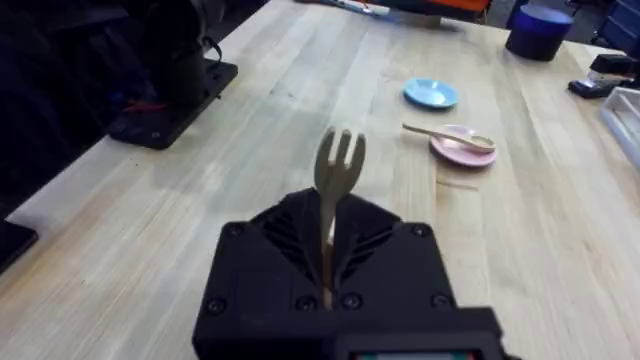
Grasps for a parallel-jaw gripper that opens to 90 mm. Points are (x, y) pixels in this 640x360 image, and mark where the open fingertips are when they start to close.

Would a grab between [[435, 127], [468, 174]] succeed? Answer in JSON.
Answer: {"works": true}

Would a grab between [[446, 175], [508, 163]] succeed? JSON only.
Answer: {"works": false, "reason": "slips"}

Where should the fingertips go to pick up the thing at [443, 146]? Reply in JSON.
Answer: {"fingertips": [[427, 152], [498, 154]]}

